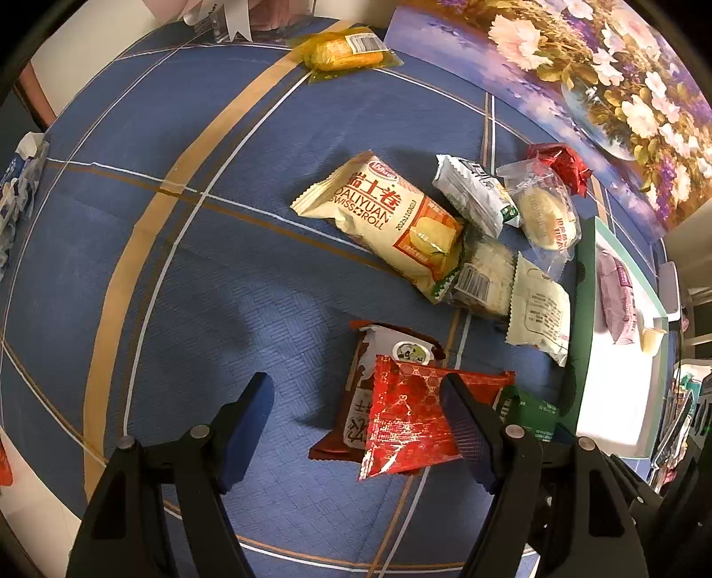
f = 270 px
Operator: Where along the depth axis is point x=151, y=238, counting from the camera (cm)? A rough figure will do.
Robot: 15 cm
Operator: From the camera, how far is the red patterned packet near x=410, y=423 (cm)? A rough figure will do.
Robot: 12 cm
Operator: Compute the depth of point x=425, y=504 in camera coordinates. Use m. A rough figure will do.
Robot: 0.14 m
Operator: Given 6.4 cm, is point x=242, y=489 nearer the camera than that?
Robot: No
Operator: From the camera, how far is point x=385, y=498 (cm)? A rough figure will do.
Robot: 14 cm
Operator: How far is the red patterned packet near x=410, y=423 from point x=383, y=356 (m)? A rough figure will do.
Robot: 0.04 m
